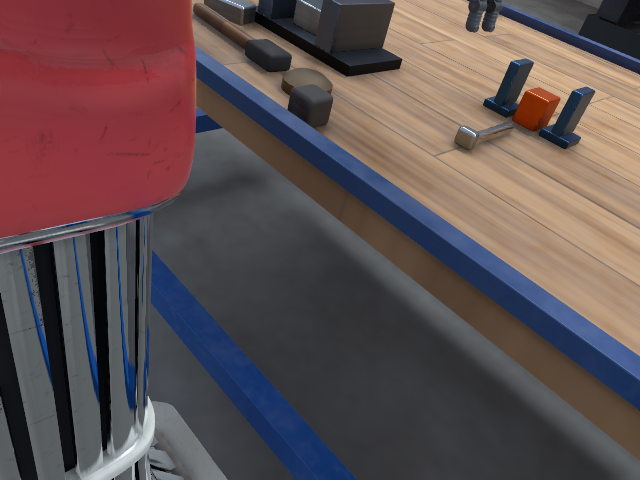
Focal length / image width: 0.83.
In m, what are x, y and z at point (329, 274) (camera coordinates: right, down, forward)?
(0.032, 0.116, 1.798)

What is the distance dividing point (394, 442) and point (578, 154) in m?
0.851

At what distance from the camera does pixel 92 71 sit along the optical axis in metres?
0.270

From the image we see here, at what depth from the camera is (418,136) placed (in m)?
0.758

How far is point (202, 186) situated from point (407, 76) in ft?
4.112

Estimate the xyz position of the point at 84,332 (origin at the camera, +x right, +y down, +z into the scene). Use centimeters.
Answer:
(-18.6, 7.3, 42.2)

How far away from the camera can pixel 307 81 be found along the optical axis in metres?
0.765

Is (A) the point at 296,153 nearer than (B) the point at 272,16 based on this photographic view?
Yes

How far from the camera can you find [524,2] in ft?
21.621

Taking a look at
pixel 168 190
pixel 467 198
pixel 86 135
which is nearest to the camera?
pixel 86 135

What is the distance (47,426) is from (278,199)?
5.439 feet

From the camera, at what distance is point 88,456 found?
0.526 meters

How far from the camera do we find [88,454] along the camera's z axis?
0.524 m

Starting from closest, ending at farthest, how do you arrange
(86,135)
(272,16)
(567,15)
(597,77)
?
1. (86,135)
2. (272,16)
3. (597,77)
4. (567,15)

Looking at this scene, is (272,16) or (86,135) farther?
(272,16)

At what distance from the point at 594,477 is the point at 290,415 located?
887mm

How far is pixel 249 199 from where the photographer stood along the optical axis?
2.041 metres

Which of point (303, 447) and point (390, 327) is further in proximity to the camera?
point (390, 327)

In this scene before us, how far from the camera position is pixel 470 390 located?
153.2 cm

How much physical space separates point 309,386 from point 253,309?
0.306 metres

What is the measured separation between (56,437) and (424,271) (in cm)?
38.4

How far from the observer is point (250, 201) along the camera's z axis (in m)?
2.032

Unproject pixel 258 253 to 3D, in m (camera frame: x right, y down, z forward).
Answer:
(-0.208, 0.046, 1.805)
